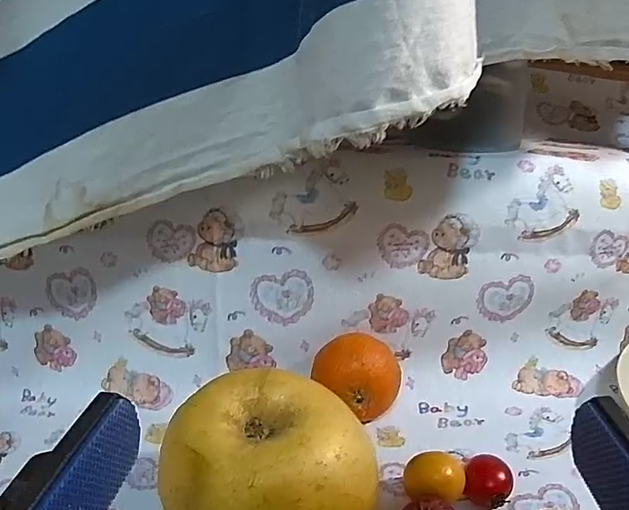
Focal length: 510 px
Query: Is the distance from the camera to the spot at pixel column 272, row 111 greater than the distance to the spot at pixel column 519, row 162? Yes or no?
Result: no
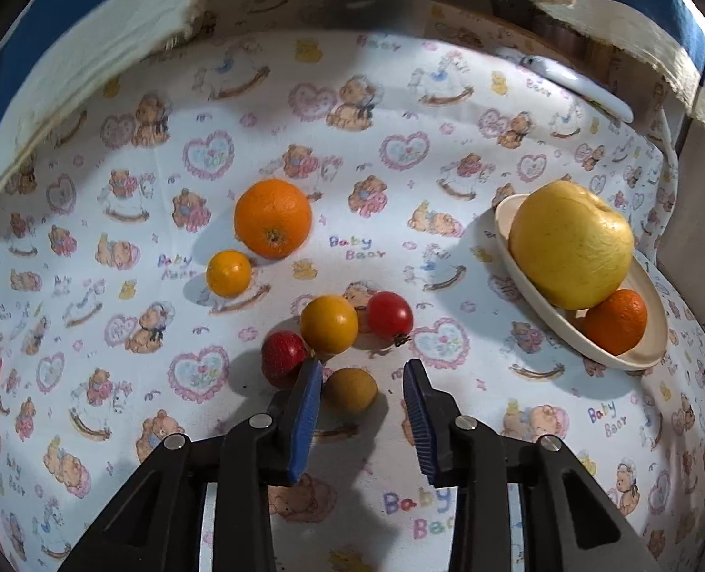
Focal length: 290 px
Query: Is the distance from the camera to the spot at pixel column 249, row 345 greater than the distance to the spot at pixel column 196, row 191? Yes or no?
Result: no
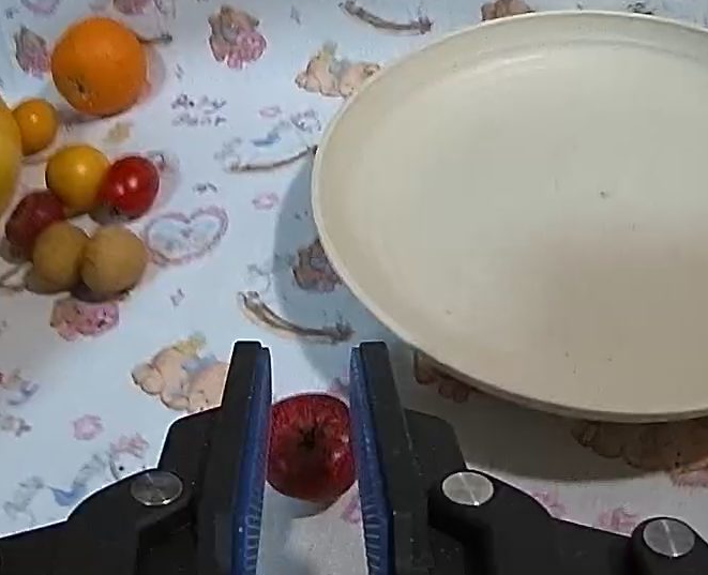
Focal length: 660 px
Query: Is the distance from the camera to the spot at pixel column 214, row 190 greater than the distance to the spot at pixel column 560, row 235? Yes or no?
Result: yes
